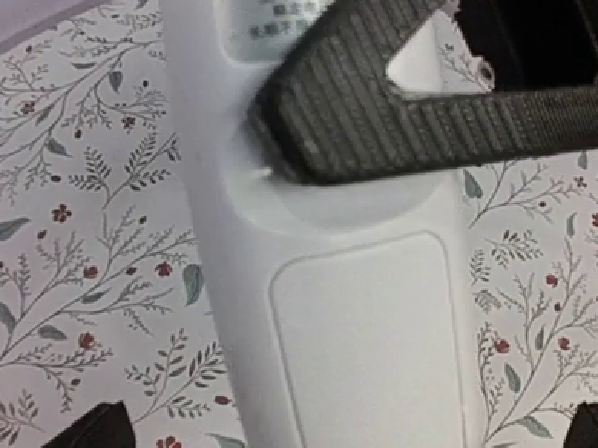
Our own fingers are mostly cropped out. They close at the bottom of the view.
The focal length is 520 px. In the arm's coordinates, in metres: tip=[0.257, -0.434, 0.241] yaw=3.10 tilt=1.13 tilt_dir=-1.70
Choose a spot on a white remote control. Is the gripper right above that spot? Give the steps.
White remote control: pixel (344, 310)
Spot straight below the gripper: (349, 444)
Error right in the picture ~ -0.008 m
Error up in the picture ~ 0.013 m
Picture right, in the arm's axes = (cos(yaw), sin(yaw)) = (cos(3.10), sin(3.10)) = (-0.999, 0.042)
Picture up, in the arm's axes = (-sin(yaw), cos(yaw)) = (-0.042, -0.999)
Move = error right * picture right + error up * picture up = -0.008 * (-0.999, 0.042) + 0.013 * (-0.042, -0.999) = (0.007, -0.013) m
Target = tip + move = (0.257, -0.434) + (0.007, -0.013) = (0.264, -0.447) m
Distance to move = sqrt(0.007**2 + (-0.013)**2) = 0.015 m
Lined up (within 0.02 m)? 0.015 < 0.02, so yes
